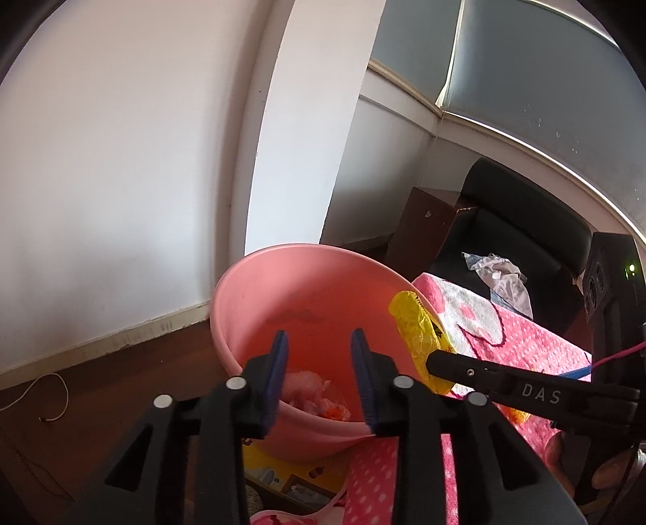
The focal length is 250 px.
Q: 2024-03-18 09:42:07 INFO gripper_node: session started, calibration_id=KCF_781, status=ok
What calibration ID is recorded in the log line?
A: The calibration ID in the log line is KCF_781.
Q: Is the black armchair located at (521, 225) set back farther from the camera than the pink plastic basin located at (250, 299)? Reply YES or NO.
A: YES
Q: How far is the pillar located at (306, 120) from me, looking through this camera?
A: The pillar located at (306, 120) appears at a camera distance of 20.2 inches.
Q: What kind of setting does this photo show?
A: It shows the corner of a room with white walls, a dark brown floor and frosted glass panels.
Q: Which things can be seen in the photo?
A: There is a pink plastic tub, a patterned pink cloth, a yellow wrapper, a black armchair with a crumpled plastic bag on it, a white cable on the floor and black gripper parts.
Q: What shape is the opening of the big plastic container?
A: Round
